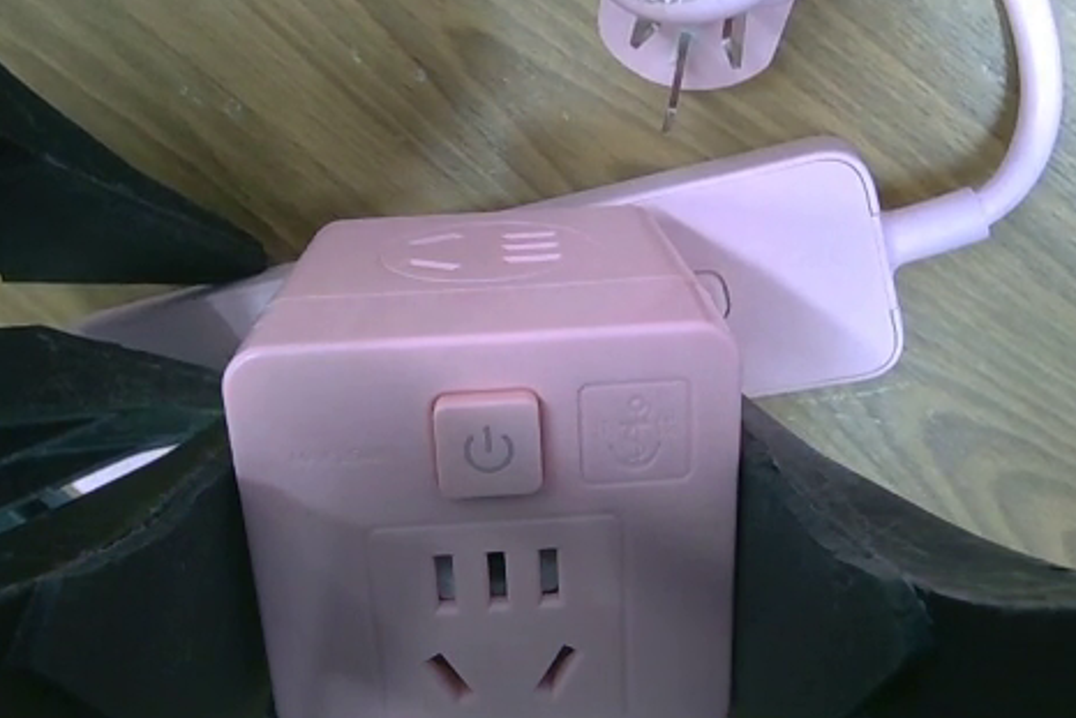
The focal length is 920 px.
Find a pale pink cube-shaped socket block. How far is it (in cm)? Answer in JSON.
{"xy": [486, 405], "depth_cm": 10.2}
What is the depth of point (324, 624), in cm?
11.0
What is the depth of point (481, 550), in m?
0.108
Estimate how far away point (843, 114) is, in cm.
17.8
